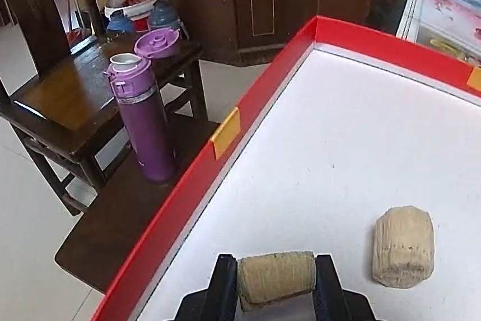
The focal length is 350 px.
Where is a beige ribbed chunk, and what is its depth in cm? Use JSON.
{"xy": [275, 279], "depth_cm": 10.5}
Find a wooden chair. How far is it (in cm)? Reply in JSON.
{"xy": [76, 98], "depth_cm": 67.6}
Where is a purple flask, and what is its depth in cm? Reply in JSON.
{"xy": [141, 118], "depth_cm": 44.1}
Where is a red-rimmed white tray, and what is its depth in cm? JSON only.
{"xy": [396, 41], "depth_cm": 22.3}
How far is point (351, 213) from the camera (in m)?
0.160
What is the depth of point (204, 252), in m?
0.144
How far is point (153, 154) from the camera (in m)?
0.493
